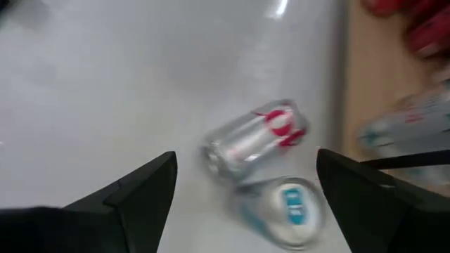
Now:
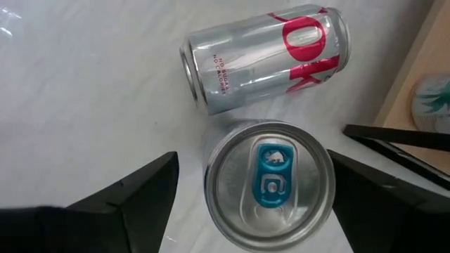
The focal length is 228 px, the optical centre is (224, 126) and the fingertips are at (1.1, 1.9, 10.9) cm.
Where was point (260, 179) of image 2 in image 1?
[289, 209]
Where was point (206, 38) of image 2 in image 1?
[218, 136]
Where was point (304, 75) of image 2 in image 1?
[285, 143]
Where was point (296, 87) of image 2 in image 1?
[282, 152]
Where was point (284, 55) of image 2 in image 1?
[269, 135]
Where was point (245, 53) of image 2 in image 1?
[244, 139]
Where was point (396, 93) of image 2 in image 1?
[345, 138]
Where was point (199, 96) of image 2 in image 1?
[225, 173]
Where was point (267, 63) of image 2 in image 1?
[260, 142]
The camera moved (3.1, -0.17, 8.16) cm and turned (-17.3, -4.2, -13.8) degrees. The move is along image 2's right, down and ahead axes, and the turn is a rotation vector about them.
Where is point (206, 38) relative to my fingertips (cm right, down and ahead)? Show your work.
In image 1: (218, 136)
Lens distortion: small
Corrected for the turn = (218, 136) rotated by (17.3, 4.2, 13.8) degrees = (241, 67)
Disparity in x = 241 - 206 = 35 px
Pixels from centre = 241 - 224 = 17 px
Depth = (focal length * move right - pixels from centre * move ahead) / disparity = (228 * 3.1 - 17 * 8.16) / 35 = (706.8 - 138.72) / 35 = 568.08 / 35 = 16.2 cm
Right of the camera = (x - centre x) * depth / focal length = (206 - 224) * 16.2 / 228 = -1.3 cm
Down from the camera = (y - centre y) * depth / focal length = (38 - 126) * 16.2 / 228 = -6.3 cm
From the fingertips = (right, down, depth) - fingertips = (-1.3, -6.3, 16.2) - (1.1, 1.9, 10.9) = (-2.4, -8.2, 5.3) cm
Would the fingertips close on that exact spot? no
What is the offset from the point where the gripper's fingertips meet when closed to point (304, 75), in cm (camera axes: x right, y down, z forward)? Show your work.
In image 1: (285, 143)
Lens distortion: small
Corrected for the turn = (285, 143) rotated by (17.3, 4.2, 13.8) degrees = (307, 90)
Disparity in y = 90 - 75 = 15 px
Pixels from centre = 90 - 126 = -36 px
Depth = (focal length * move down - pixels from centre * move ahead) / disparity = (228 * (-0.17) - (-36) * 8.16) / 15 = (-38.76 - (-293.76)) / 15 = 255 / 15 = 17.0 cm
Right of the camera = (x - centre x) * depth / focal length = (304 - 224) * 17.0 / 228 = 6.0 cm
Down from the camera = (y - centre y) * depth / focal length = (75 - 126) * 17.0 / 228 = -3.8 cm
From the fingertips = (right, down, depth) - fingertips = (6.0, -3.8, 17.0) - (1.1, 1.9, 10.9) = (4.9, -5.7, 6.1) cm
Would the fingertips close on that exact spot? no
